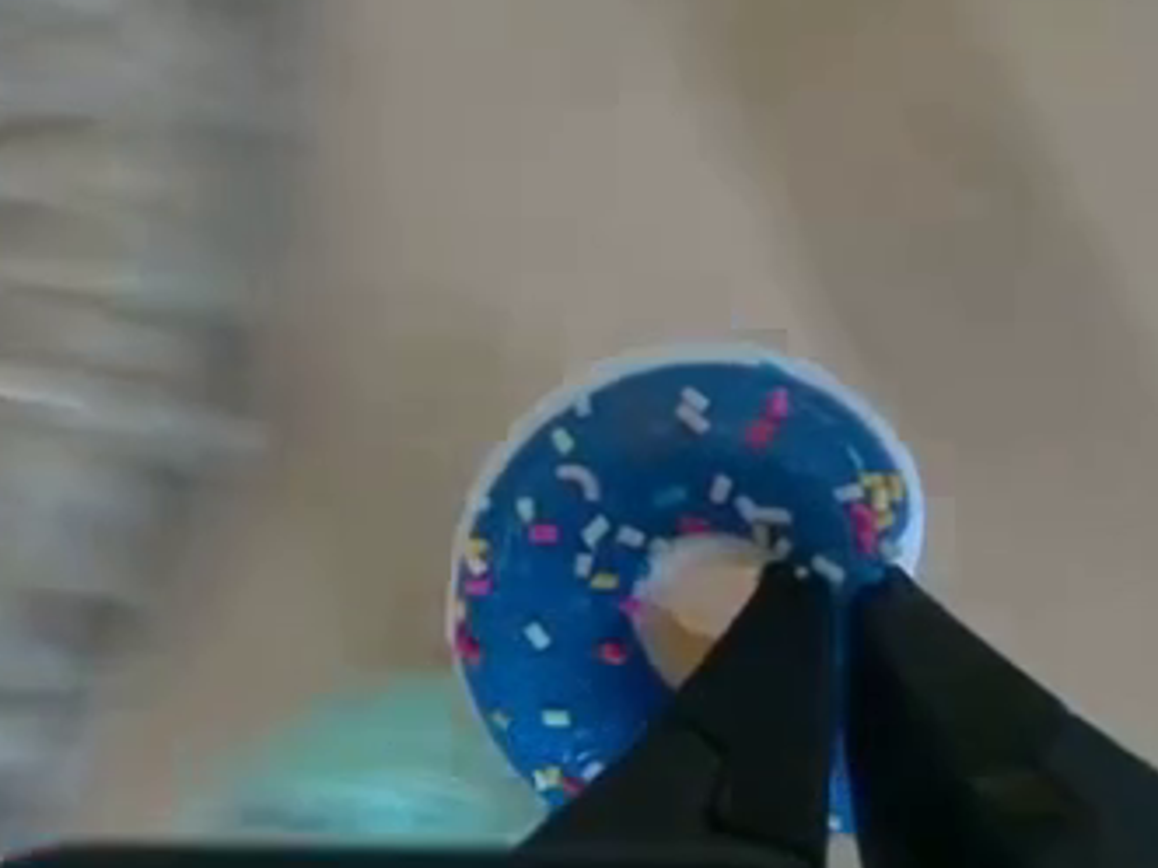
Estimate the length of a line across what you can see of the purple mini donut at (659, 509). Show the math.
Actual span ≈ 4.3 cm
Edge pixels: (462, 664), (856, 398)
Span in pixels = √((856 − 462)² + (664 − 398)²) = 475 px
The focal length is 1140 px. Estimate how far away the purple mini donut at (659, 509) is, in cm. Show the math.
Depth = focal length × actual span ÷ span in pixels = 1140 × 4.3 ÷ 475 = 10.3 cm
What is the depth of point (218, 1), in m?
0.188
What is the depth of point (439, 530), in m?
0.185
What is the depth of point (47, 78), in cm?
18.5
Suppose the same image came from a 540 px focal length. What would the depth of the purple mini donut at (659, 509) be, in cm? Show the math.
Depth = focal length × actual span ÷ span in pixels = 540 × 4.3 ÷ 475 = 4.9 cm
